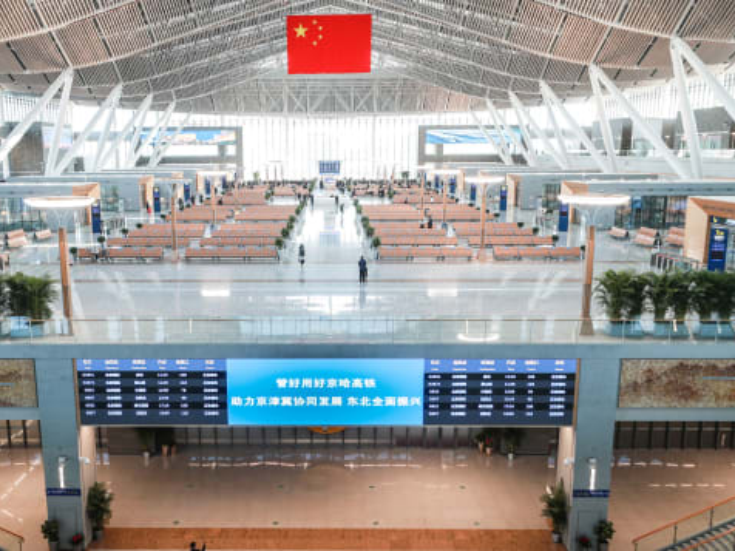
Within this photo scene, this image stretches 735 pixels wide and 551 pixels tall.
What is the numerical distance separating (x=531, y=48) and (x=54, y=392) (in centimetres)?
2894

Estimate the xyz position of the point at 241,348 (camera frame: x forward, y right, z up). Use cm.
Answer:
(1176, -223, -128)

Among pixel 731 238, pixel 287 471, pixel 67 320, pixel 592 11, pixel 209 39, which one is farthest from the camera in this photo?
pixel 209 39

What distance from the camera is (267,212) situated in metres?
36.8

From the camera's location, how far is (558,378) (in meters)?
12.1

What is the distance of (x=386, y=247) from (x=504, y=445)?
851 centimetres

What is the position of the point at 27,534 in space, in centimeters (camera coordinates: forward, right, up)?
(1269, -659, -502)

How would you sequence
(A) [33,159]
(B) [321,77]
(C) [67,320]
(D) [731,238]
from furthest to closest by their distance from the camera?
(B) [321,77] > (A) [33,159] > (D) [731,238] > (C) [67,320]

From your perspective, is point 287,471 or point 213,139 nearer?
point 287,471

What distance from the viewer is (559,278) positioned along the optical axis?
19.2 m

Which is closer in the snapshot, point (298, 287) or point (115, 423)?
point (115, 423)

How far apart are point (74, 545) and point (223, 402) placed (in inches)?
155

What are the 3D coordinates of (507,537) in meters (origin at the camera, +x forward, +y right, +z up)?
(12.94, 2.67, -5.03)

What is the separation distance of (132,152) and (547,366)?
54630 mm

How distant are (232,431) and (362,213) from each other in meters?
20.4

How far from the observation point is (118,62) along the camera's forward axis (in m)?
36.5

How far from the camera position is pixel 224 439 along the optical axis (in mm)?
16800

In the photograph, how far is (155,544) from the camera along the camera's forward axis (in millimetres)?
12422

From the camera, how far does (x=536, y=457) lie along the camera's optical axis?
53.4 feet

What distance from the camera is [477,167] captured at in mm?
58199

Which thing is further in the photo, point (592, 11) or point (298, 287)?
point (592, 11)

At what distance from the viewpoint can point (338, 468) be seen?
15.6 m

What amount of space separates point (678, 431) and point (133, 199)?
103 ft
